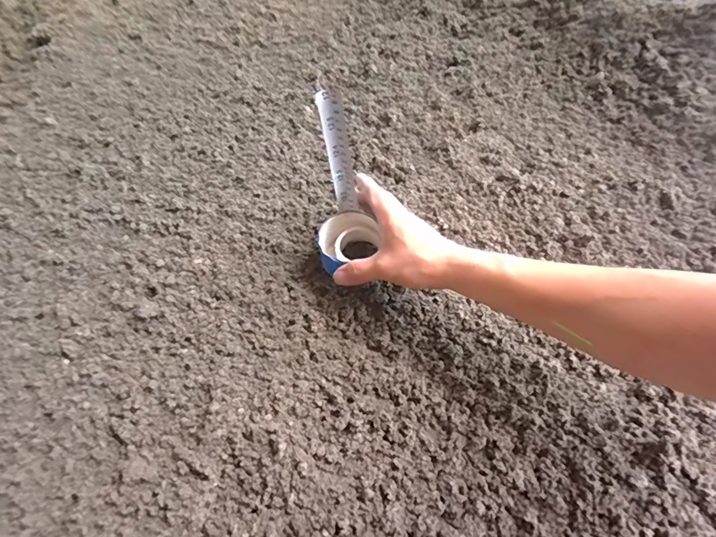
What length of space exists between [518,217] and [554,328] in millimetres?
217

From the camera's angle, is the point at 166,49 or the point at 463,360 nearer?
the point at 463,360

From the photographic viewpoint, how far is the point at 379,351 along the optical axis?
1.428ft

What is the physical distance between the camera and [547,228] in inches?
19.95

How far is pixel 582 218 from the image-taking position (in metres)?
0.512

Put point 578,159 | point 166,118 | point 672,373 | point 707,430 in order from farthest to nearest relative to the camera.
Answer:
point 166,118
point 578,159
point 707,430
point 672,373

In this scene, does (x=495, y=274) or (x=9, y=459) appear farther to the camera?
(x=9, y=459)

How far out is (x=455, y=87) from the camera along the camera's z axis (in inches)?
25.58

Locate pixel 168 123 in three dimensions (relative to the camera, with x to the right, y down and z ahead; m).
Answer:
(-0.304, -0.234, 0.645)

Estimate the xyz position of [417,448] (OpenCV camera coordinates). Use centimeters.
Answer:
(5.7, 17.3, 38.4)

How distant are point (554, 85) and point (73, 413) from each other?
783 mm

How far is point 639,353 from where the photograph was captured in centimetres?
29.7

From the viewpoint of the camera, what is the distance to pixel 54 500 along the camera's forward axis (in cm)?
37.4

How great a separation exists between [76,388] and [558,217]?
59.5cm

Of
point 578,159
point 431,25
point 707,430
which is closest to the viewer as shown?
point 707,430

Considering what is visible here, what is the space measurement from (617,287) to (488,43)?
567 millimetres

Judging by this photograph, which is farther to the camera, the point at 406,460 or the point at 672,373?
the point at 406,460

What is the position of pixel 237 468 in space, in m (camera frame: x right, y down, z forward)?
(-0.115, 0.191, 0.382)

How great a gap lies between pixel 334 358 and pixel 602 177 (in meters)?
0.433

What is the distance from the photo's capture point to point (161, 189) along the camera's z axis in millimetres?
569

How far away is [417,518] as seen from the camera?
0.350 meters

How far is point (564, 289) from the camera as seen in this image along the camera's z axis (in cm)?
31.9

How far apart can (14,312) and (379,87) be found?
1.976 ft
